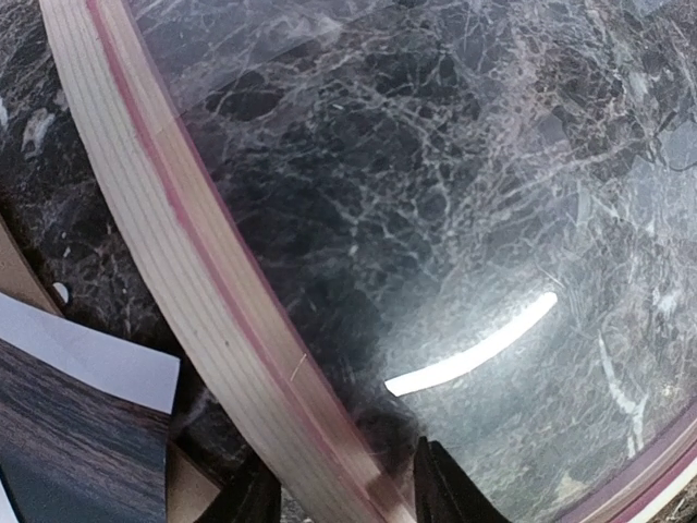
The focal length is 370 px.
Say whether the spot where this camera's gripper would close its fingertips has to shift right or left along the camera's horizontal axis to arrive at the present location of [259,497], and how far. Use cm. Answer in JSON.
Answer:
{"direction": "left", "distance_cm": 1.9}

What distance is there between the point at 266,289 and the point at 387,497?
0.235 ft

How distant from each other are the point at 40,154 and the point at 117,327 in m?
0.059

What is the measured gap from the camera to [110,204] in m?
0.077

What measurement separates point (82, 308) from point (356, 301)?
0.080m

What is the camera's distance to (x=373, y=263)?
9.4cm

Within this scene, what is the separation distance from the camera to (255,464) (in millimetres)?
78

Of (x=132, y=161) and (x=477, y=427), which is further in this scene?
(x=477, y=427)

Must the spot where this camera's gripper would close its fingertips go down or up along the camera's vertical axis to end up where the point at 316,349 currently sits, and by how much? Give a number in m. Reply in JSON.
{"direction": "up", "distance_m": 0.032}

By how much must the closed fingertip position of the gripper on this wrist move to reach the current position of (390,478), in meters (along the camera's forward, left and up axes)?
(0.008, -0.013, -0.012)

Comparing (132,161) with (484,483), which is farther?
(484,483)

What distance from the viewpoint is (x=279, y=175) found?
0.298 ft

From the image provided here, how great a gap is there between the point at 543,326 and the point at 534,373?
1.5 centimetres

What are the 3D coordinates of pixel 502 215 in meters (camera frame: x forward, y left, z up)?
(0.094, -0.044, 0.013)

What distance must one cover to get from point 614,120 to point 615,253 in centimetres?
4.4

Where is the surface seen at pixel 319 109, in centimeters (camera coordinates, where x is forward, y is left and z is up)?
(9.0, 0.5, 3.9)

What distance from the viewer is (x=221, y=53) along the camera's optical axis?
8.7 centimetres

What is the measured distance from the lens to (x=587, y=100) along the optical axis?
9.2 cm

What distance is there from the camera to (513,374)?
0.326ft

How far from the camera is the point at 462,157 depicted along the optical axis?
0.303ft

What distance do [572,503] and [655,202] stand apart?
0.391 feet

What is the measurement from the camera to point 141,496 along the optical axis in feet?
0.294

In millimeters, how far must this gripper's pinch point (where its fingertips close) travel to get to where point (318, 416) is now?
16

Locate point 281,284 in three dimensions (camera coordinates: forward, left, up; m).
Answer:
(0.094, 0.015, -0.006)
